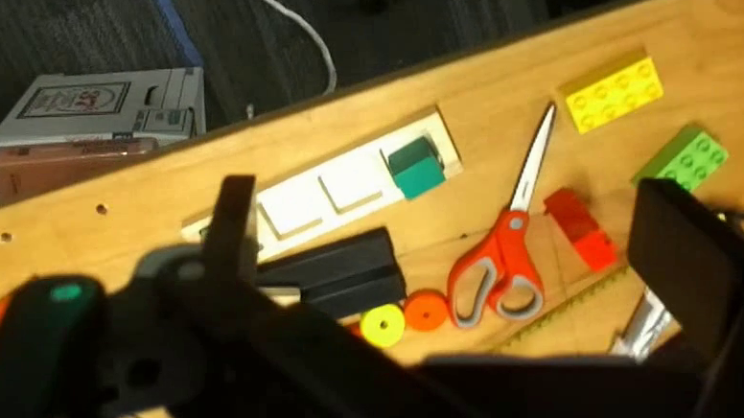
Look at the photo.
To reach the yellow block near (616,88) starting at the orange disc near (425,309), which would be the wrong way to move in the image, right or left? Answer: left
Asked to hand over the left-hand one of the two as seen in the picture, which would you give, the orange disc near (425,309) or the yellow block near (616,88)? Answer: the orange disc
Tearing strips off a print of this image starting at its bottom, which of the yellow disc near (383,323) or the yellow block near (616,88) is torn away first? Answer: the yellow disc
